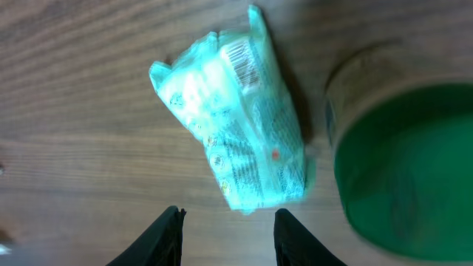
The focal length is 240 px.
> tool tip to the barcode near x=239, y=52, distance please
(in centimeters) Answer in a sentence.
The barcode near x=239, y=52 is located 8.2 centimetres from the end effector's fingertips.
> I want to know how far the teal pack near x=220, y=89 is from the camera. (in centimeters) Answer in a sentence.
The picture puts the teal pack near x=220, y=89 at a depth of 13.2 centimetres.
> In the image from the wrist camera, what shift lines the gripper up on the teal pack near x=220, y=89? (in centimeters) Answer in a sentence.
To center the teal pack near x=220, y=89 on the tool axis, the gripper moves 0.8 centimetres left and 3.8 centimetres up.
